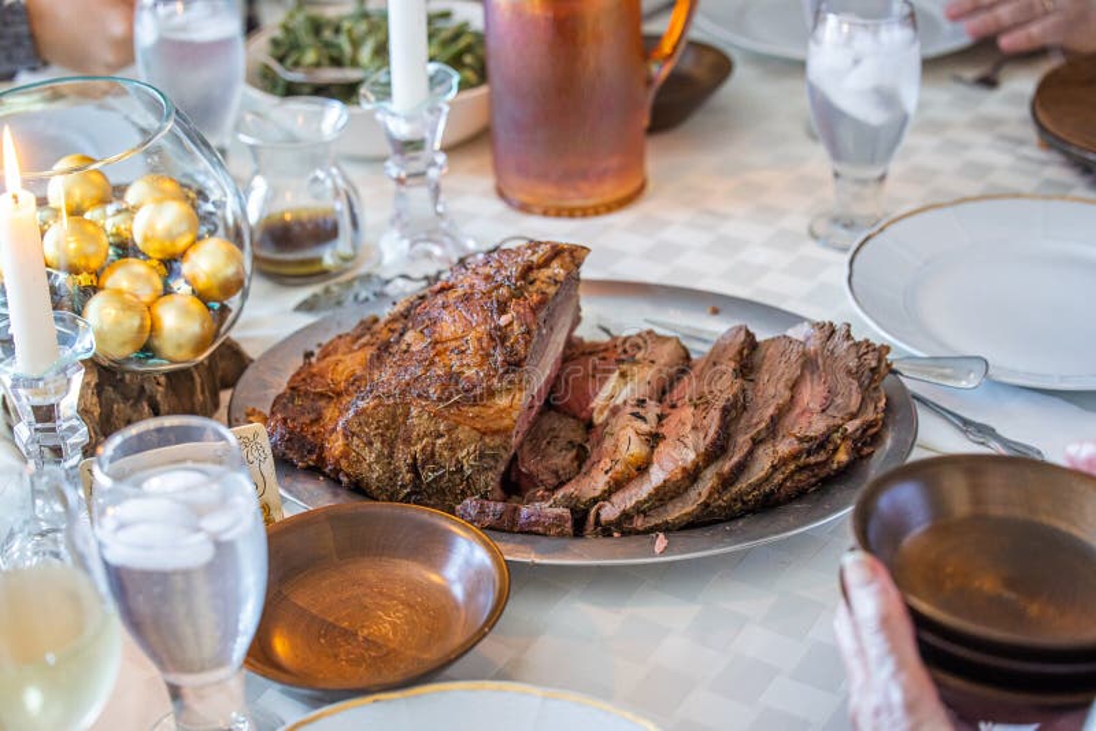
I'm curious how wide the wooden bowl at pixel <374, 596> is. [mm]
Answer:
around 142 millimetres
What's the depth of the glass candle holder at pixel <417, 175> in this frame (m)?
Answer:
around 1.488 metres
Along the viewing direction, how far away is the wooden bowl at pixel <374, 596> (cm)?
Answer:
around 107.8 centimetres
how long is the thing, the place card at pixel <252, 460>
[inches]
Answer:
around 4.7 inches
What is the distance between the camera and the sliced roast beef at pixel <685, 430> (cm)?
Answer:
around 115.2 centimetres
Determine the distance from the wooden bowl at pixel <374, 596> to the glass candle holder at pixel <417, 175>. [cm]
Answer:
around 49.7 centimetres
